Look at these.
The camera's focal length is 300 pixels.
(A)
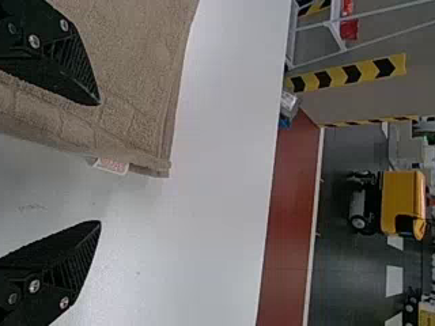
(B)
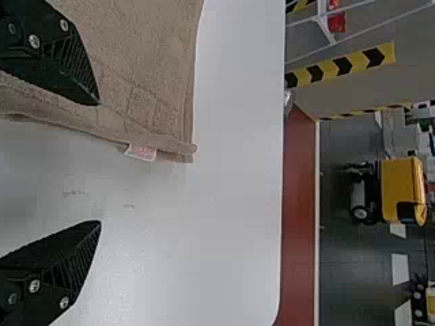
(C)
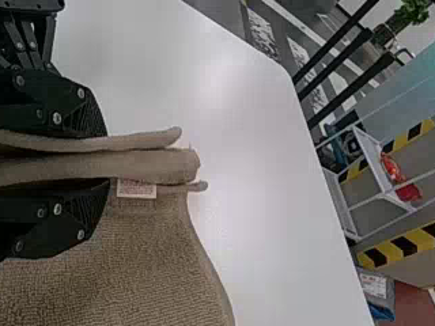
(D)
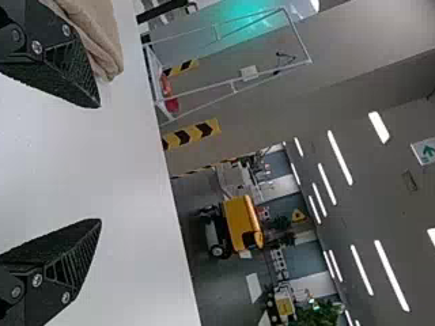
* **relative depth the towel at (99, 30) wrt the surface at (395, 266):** -15.8ft.
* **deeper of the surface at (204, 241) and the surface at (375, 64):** The surface at (204, 241).
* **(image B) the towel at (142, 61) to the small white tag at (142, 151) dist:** 0.3ft.
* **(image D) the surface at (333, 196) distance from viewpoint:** 27.2ft.
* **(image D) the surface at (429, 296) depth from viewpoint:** 14.3ft.
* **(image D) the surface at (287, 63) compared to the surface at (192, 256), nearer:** The surface at (287, 63).
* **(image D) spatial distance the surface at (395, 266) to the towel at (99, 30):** 20.4ft.
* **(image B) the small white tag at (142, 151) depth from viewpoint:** 0.8ft.
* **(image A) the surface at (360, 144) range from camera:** 13.9ft.
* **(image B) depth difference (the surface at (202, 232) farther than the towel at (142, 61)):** 0.2ft.
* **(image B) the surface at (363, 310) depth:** 12.4ft.
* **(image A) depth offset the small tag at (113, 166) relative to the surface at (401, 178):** -10.6ft.
